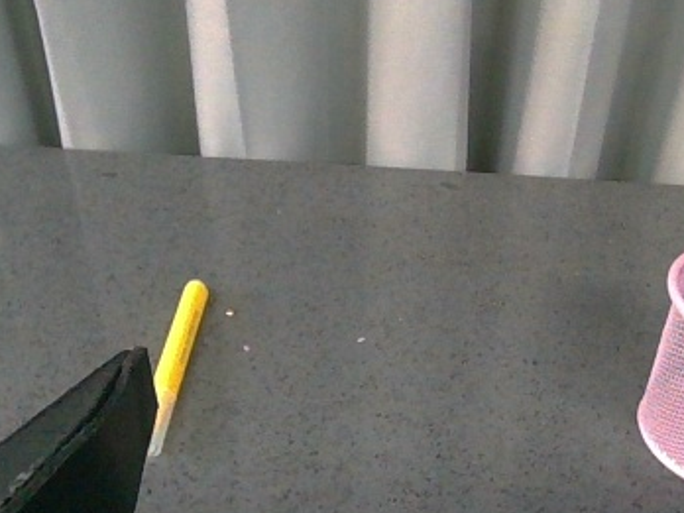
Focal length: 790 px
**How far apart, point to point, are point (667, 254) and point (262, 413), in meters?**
0.326

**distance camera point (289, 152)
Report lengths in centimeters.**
68.7

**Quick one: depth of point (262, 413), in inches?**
17.1

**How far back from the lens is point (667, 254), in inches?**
22.4

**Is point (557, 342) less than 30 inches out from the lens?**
yes

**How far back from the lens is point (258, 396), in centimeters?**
44.7

